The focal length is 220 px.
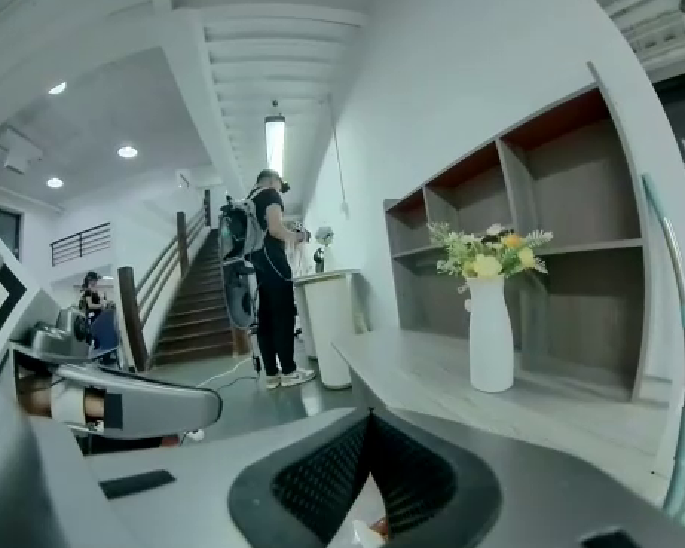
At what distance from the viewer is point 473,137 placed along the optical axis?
1.972ft

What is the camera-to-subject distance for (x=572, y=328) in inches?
13.84

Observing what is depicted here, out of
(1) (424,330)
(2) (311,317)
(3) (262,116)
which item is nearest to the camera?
(1) (424,330)

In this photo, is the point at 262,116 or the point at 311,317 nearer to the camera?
the point at 311,317

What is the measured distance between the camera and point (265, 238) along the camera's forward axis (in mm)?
1460

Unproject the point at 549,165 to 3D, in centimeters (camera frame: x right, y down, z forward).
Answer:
(47.4, -27.6, 38.0)

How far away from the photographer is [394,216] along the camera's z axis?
997 mm

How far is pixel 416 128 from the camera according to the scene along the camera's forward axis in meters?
0.869

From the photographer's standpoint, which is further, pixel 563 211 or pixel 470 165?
pixel 470 165

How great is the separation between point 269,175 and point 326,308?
3.410 feet

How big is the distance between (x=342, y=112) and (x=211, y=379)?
2602mm

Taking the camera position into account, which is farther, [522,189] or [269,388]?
[269,388]

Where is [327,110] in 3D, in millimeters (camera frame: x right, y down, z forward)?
(-187, -1696, 2102)

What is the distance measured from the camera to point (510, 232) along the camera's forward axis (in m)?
0.411

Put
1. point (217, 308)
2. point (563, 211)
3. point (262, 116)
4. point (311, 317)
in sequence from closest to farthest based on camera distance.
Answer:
1. point (563, 211)
2. point (311, 317)
3. point (262, 116)
4. point (217, 308)

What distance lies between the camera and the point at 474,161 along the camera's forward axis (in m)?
0.520

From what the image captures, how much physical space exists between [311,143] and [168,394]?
3.313 metres

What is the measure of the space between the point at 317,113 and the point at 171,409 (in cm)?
288.5

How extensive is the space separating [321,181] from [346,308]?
182.1 cm

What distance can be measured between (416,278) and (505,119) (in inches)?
27.83

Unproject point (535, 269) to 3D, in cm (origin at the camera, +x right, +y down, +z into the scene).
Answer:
(43.9, -2.2, 40.6)

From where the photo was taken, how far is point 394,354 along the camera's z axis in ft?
2.240

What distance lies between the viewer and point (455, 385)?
0.410 meters
